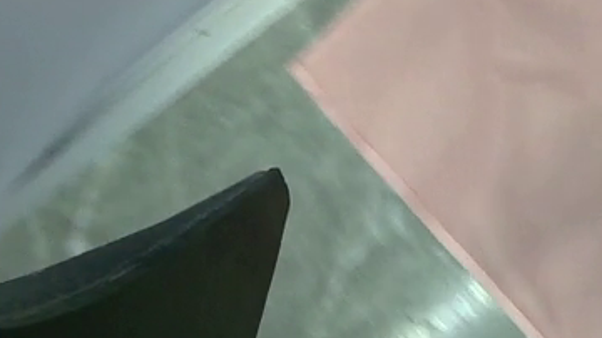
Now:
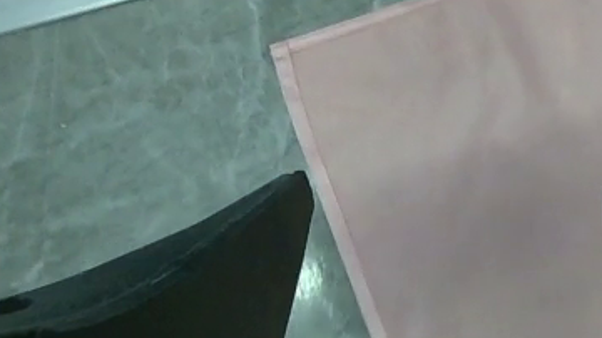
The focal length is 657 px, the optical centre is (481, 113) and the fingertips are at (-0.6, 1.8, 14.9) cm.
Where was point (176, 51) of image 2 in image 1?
[262, 85]
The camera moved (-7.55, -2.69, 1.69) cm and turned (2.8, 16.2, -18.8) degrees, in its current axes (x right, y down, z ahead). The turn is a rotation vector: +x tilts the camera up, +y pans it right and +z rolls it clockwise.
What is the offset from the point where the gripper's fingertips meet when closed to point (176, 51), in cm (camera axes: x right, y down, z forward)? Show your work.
Match in image 1: (262, 85)
Lens distortion: small
Without the rotation = (262, 85) rotated by (-2.8, -16.2, 18.8) degrees = (52, 3)
Parallax in x = 52 − 176 = -124 px
Pixels from centre = 52 − 481 = -429 px
Depth = (focal length × move right − pixels from centre × move ahead) / parallax = (657 × (-7.55) − (-429) × 1.69) / (-124) = (-4960.35 − (-725.01)) / (-124) = -4235.34 / (-124) = 34.2 cm
Right of the camera = (x − centre x) × depth / focal length = (176 − 481) × 34.2 / 657 = -15.9 cm
Down from the camera = (y − centre y) × depth / focal length = (51 − 113) × 34.2 / 657 = -3.2 cm
From the fingertips = (right, down, depth) − fingertips = (-15.9, -3.2, 34.2) − (-0.6, 1.8, 14.9) = (-15.3, -5.0, 19.3) cm
Between the fingers? no
